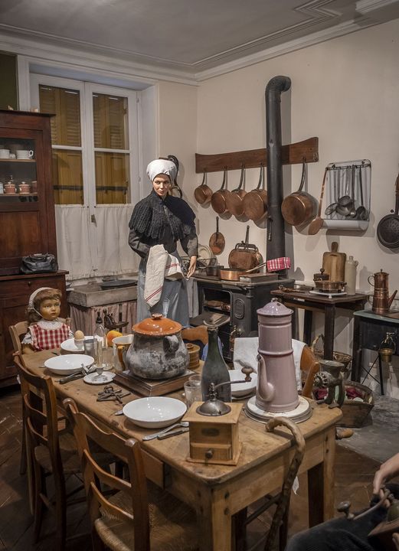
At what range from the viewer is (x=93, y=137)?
529 cm

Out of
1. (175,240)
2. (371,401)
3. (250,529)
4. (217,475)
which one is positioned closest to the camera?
(217,475)

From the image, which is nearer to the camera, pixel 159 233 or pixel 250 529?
pixel 250 529

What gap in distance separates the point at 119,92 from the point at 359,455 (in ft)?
14.4

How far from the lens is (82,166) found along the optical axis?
524 cm

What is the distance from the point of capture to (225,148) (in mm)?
5453

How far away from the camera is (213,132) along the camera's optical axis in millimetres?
5582

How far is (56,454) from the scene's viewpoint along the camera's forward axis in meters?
2.05

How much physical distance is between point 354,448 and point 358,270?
5.29 ft

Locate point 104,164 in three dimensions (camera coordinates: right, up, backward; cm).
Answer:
(-105, 123, -544)

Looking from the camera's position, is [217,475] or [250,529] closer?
[217,475]

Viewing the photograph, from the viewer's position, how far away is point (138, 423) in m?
1.71

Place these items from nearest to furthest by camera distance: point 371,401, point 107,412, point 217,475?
1. point 217,475
2. point 107,412
3. point 371,401

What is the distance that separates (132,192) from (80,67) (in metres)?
1.42

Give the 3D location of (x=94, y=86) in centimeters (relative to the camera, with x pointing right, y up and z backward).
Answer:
(-112, 202, -523)

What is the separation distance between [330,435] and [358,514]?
0.37m

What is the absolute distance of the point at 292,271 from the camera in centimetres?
483

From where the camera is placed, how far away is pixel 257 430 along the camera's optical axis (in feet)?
5.51

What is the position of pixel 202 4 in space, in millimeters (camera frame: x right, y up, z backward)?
(23, 2081, -3770)

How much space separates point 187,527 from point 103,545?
38 centimetres

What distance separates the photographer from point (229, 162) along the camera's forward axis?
5.36m

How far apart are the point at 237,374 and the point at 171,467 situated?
69cm
